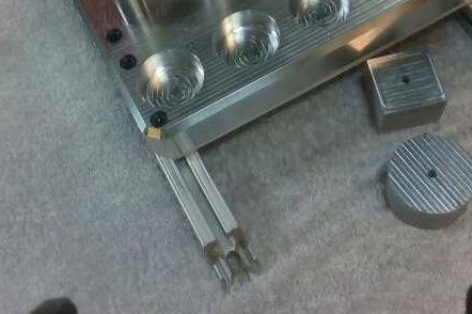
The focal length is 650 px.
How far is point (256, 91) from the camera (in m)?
0.383
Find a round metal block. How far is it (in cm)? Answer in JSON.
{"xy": [430, 184], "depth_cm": 37.0}
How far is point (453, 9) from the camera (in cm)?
41.8
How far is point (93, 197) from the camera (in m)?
0.421
